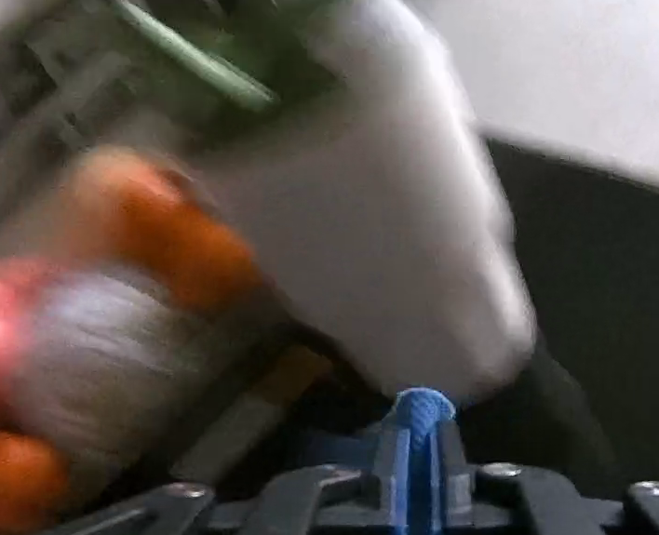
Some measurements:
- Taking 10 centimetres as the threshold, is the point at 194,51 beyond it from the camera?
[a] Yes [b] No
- a
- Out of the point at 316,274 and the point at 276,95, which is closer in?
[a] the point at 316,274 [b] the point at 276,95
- b
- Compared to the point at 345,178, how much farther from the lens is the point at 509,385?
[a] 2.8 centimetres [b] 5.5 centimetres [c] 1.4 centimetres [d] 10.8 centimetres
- b
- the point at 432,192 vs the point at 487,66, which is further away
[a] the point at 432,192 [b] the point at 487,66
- b
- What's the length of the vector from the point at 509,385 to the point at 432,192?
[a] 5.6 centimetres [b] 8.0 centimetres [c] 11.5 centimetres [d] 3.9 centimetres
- b
